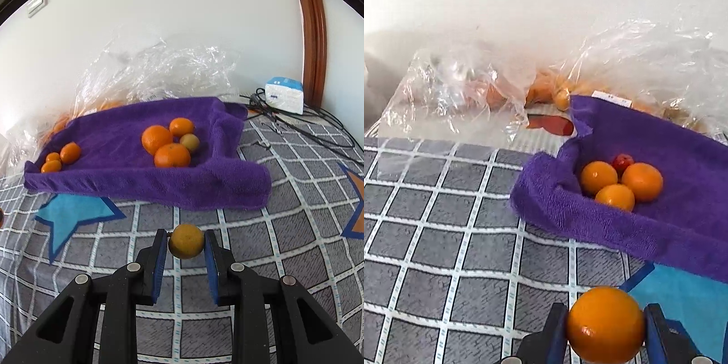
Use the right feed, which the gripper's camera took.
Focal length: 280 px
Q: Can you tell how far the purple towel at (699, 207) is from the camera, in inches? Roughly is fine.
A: Roughly 10 inches from the viewpoint.
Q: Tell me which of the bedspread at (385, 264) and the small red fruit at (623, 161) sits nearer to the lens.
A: It looks like the bedspread is nearer.
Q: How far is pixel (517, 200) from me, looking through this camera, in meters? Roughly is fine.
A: It's 0.22 meters away.
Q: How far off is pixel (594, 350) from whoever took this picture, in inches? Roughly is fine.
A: Looks like 3 inches.
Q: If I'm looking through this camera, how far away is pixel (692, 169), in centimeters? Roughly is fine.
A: That's 32 centimeters.
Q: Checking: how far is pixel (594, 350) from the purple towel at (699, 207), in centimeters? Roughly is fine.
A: It comes to 23 centimeters.
